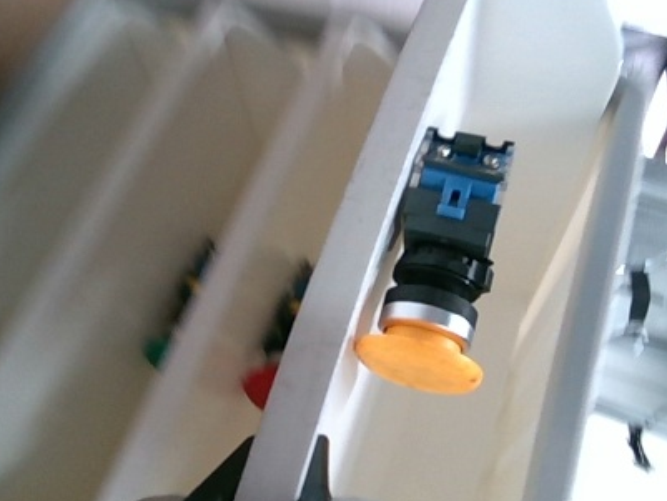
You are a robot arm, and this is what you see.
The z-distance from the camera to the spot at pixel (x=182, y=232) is 334 millimeters.
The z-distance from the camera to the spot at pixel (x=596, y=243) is 245 millimeters.
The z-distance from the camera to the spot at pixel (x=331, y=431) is 216 millimeters.
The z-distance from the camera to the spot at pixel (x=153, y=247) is 310 millimeters.
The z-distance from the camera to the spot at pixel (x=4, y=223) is 300 millimeters.
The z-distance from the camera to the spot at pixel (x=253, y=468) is 132 millimeters.
